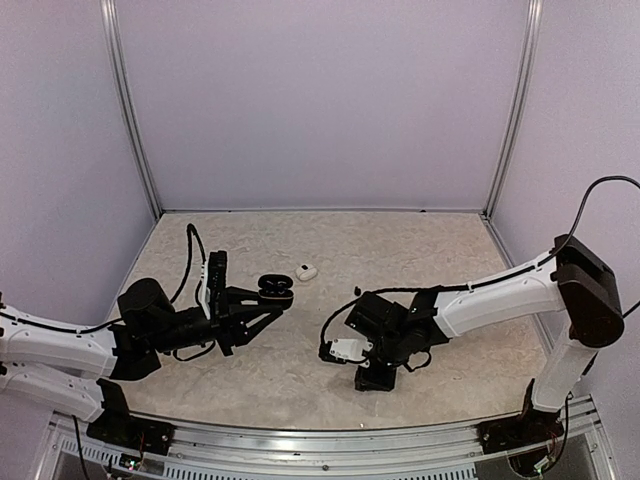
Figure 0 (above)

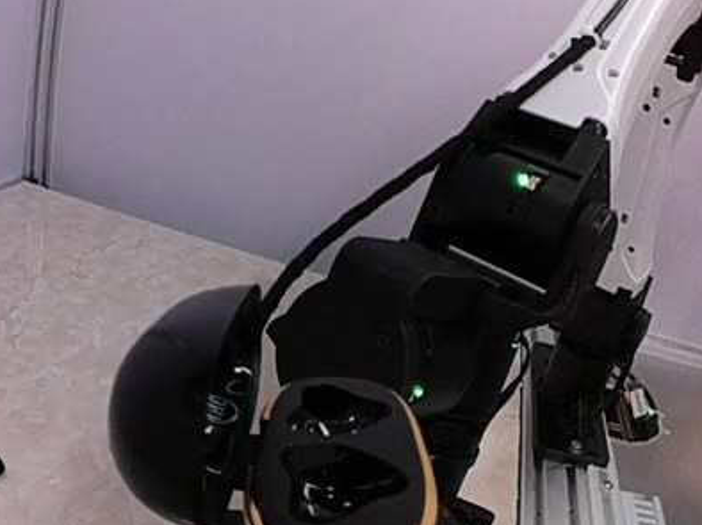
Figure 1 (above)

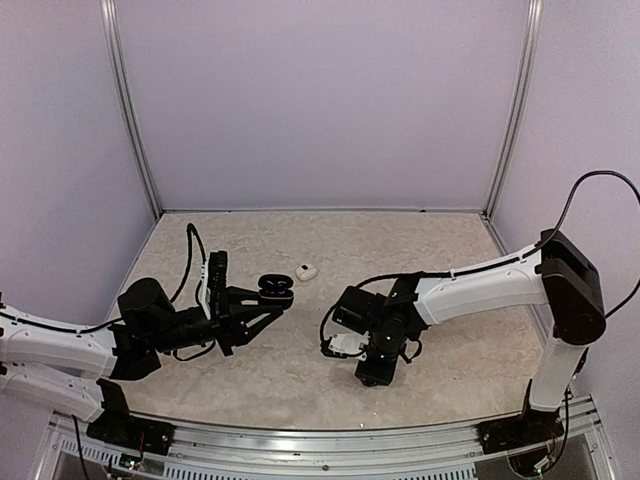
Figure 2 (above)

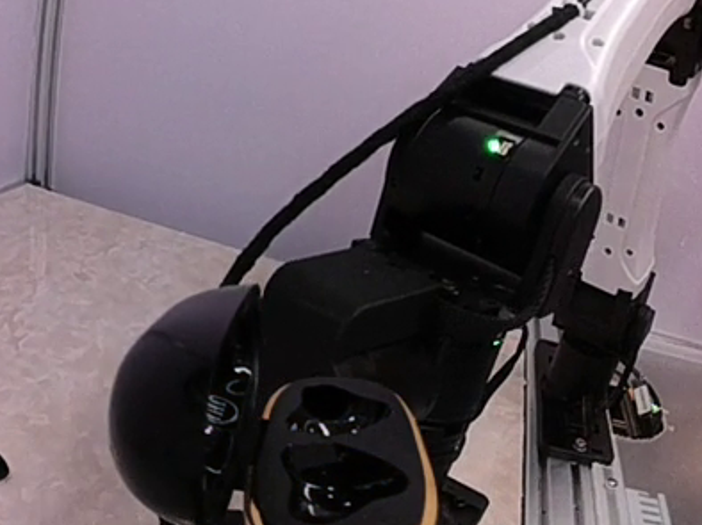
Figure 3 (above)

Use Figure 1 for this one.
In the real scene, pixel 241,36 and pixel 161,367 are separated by 29 inches, point to point.
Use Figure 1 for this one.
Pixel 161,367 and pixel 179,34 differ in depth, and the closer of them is pixel 161,367.
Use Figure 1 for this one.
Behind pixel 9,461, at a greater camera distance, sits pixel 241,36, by 15 inches.
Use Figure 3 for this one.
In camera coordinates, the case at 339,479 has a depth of 3 inches.
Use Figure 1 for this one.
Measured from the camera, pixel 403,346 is 8 inches away.
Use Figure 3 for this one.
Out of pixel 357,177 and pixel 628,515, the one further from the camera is pixel 357,177.
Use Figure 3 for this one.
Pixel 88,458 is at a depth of 16 inches.
